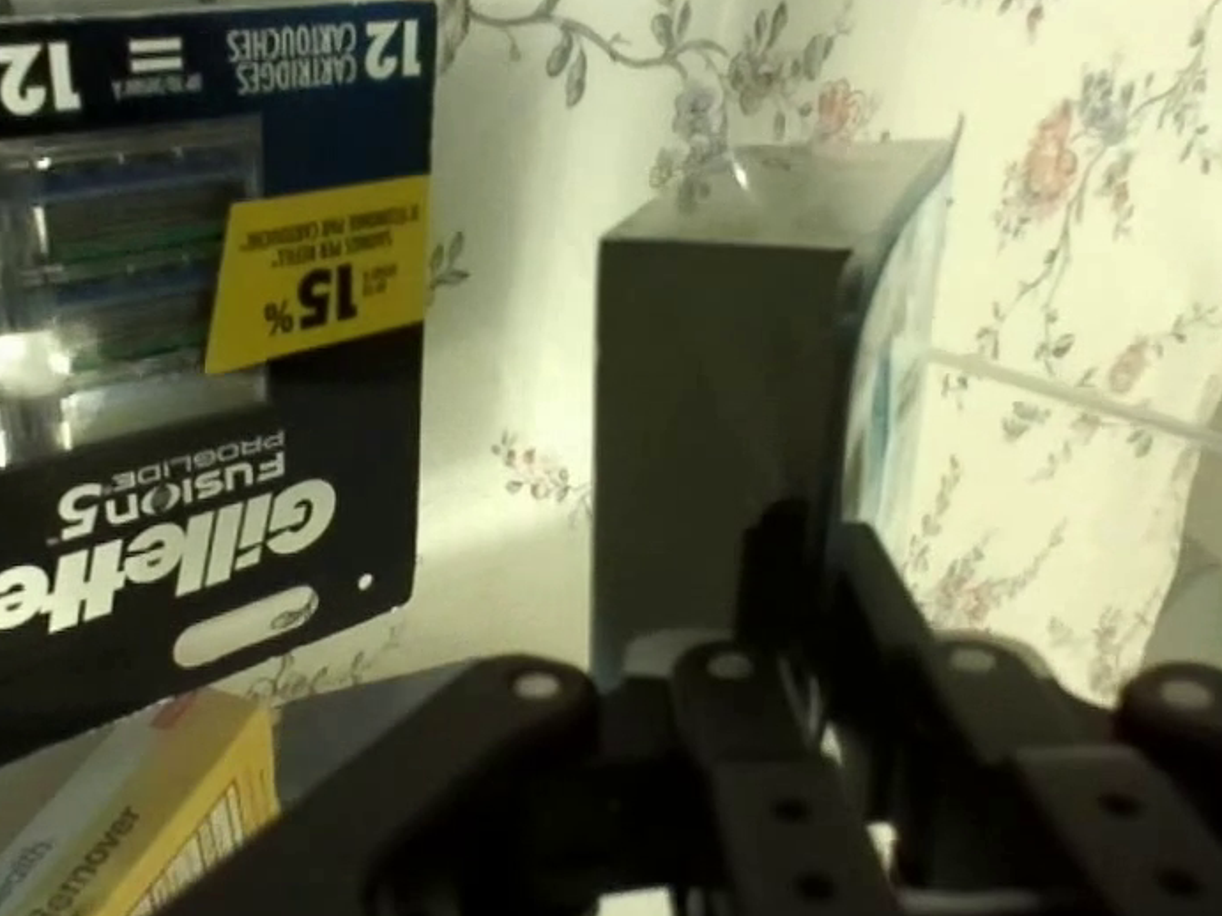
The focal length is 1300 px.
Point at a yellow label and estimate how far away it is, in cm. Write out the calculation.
Position in the image: (324, 264)
Endpoints: (305, 194), (327, 343)
Apparent size = sqrt((327 - 305)**2 + (343 - 194)**2) = 151 px
True size ~ 2.8 cm
Distance = focal length * true size / apparent size = 1300 * 2.8 / 151 = 24.1 cm
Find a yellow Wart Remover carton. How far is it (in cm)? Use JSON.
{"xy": [167, 794], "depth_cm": 24.4}
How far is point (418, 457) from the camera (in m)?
0.267
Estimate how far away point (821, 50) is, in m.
0.314
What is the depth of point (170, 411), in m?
0.223
